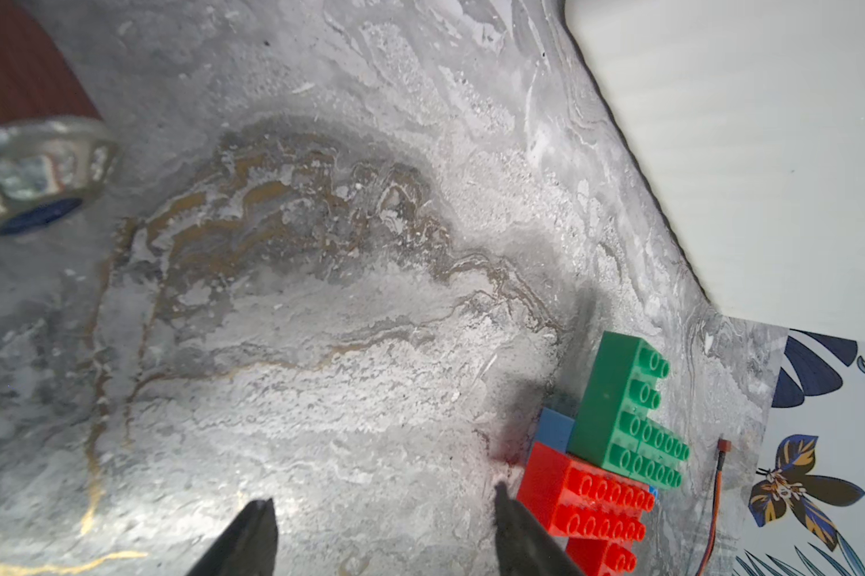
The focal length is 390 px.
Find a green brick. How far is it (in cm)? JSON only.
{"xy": [619, 440], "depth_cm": 19.4}
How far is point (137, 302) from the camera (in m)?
0.106
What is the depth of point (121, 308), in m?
0.104
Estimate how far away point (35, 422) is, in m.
0.097
